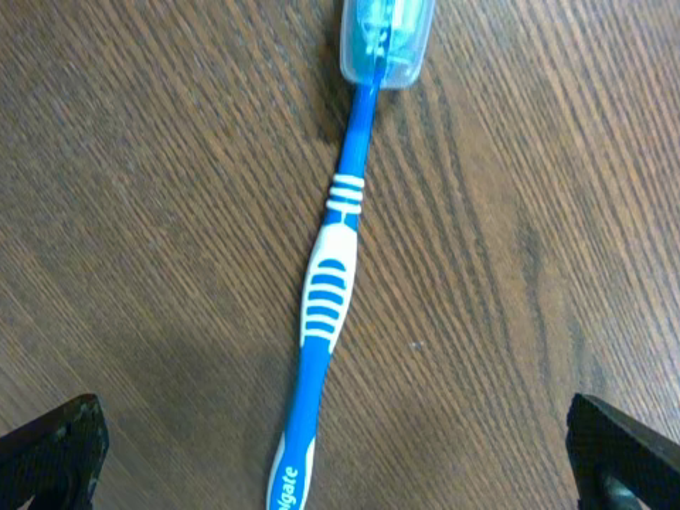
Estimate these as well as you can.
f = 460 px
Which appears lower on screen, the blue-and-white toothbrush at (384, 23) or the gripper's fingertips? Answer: the gripper's fingertips
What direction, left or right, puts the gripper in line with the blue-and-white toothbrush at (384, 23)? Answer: right
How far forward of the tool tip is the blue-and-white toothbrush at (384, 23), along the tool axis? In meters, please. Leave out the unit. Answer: 0.041
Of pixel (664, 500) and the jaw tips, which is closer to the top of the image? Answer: the jaw tips
